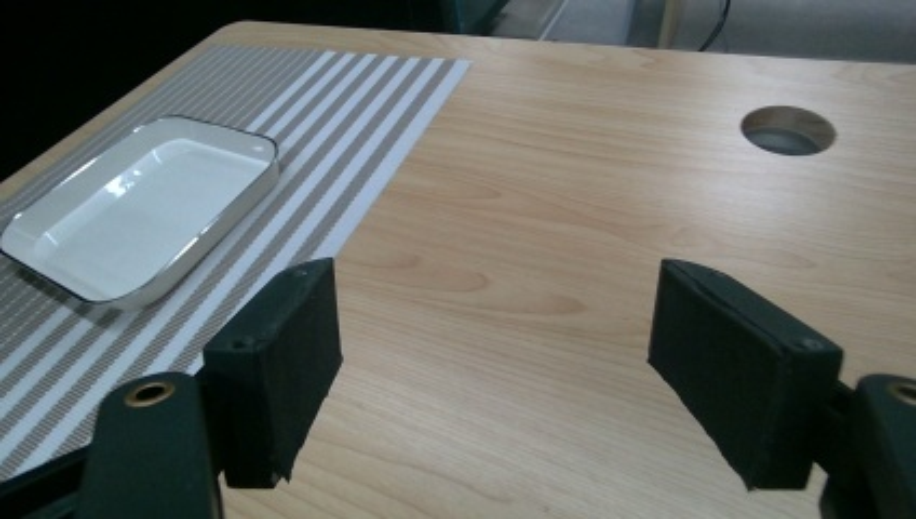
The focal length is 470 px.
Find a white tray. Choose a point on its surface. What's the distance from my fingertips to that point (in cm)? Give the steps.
Where the fingertips would meet: at (494, 295), depth ≈ 11.2 cm
White tray: at (135, 206), depth ≈ 33.7 cm
Forward = object depth - fingertip depth = 33.7 - 11.2 = 22.5 cm
Right of the fingertips ≈ -24.2 cm
Down from the fingertips ≈ -4.8 cm
Distance = √(forward² + right² + down²) = √(22.5² + (-24.2)² + (-4.8)²) = 33.4 cm
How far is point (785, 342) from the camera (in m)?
0.066
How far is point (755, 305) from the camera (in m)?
0.077
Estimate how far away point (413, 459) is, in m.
0.195
